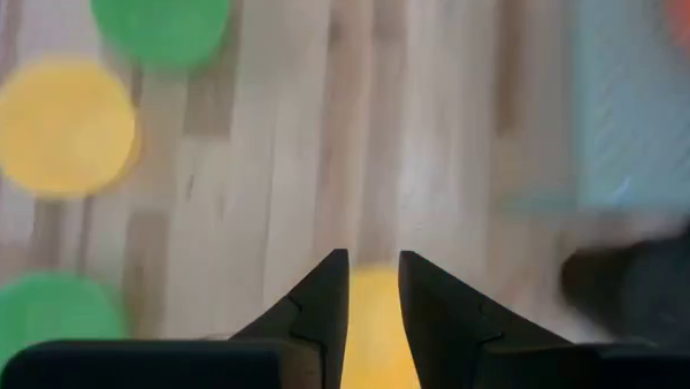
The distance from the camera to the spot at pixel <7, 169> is 12 in.
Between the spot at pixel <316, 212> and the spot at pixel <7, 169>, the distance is 10 in.
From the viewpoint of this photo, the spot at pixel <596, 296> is 12 in away.
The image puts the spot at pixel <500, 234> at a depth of 15 in.
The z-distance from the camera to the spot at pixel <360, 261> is 14 in.
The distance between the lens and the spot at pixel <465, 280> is 15 in.
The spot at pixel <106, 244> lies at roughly 14 in from the camera.
